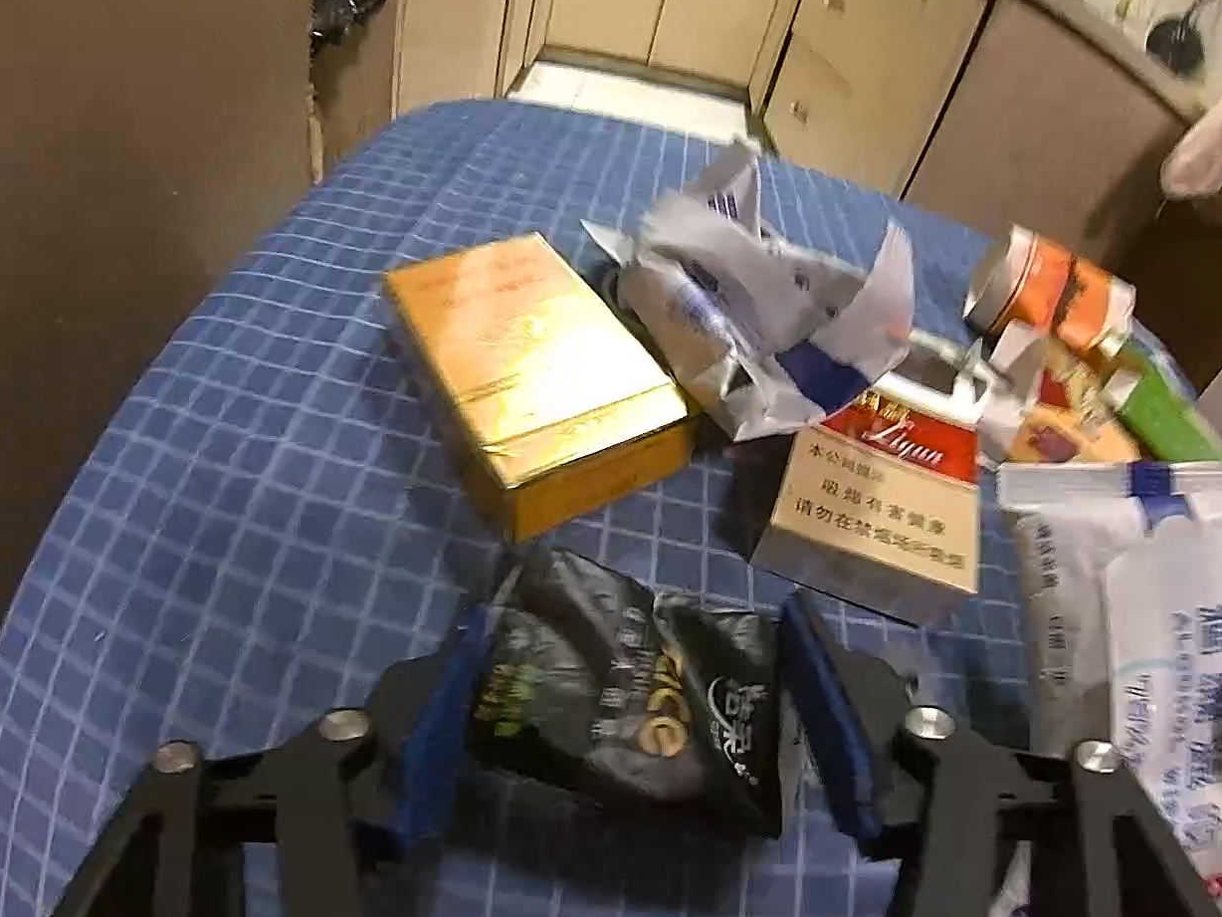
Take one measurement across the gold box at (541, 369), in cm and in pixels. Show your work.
True size ~ 5.5 cm
Edge pixels: (437, 413), (629, 333)
Apparent size = sqrt((629 - 437)**2 + (413 - 333)**2) = 208 px
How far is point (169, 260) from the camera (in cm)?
29.6
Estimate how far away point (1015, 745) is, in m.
0.129
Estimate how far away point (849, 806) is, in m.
0.068
